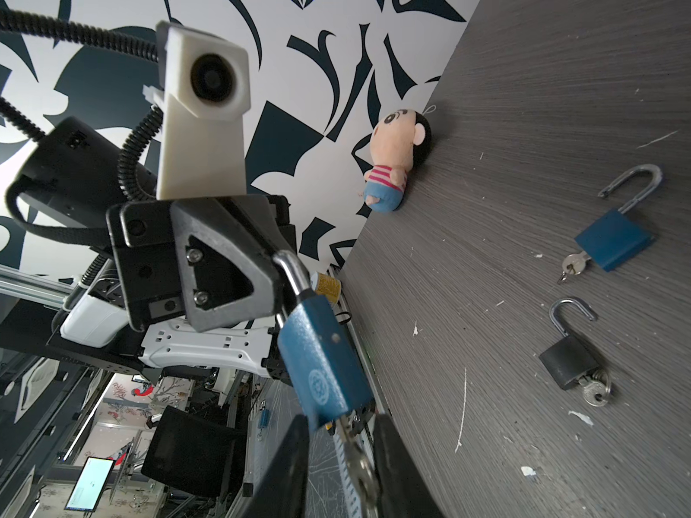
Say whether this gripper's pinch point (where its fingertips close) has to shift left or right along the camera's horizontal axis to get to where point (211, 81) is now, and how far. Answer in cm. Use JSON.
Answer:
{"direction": "left", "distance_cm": 6.2}

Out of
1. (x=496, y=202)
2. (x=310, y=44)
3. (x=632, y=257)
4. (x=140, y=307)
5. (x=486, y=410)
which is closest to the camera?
(x=140, y=307)

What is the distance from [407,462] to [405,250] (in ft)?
1.444

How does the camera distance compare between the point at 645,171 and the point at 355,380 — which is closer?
the point at 355,380

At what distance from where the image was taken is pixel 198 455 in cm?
153.9

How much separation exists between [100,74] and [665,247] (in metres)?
0.794

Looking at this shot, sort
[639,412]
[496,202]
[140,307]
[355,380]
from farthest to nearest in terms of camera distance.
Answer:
[496,202] → [639,412] → [140,307] → [355,380]

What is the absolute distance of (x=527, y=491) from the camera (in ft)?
0.760

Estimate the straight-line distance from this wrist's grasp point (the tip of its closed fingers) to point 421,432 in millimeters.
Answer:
299

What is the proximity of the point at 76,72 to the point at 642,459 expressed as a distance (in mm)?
853

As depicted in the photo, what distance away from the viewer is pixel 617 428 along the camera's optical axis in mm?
200

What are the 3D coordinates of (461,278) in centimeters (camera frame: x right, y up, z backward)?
(14.5, -2.4, -36.8)

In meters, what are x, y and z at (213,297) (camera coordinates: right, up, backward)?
(-0.069, -0.019, -0.151)

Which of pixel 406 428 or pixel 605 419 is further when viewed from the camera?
pixel 406 428

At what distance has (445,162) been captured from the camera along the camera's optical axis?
0.481 metres

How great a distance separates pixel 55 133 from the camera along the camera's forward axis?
17.3cm

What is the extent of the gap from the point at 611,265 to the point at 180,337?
53.6 centimetres

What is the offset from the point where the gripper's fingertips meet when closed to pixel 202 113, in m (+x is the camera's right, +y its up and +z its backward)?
(-0.067, 0.117, -0.047)

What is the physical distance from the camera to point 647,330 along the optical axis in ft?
0.670

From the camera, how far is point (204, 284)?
14.8cm

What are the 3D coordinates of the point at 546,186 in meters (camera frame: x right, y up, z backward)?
(0.210, 0.071, -0.307)

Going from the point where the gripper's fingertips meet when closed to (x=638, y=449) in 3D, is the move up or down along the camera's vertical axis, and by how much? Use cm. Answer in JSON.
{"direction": "down", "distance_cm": 6.4}

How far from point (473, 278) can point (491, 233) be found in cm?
5.5

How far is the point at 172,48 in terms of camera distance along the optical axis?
130mm

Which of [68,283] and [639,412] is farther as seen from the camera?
[68,283]

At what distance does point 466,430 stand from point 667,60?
35.5 centimetres

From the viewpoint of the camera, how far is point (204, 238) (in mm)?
132
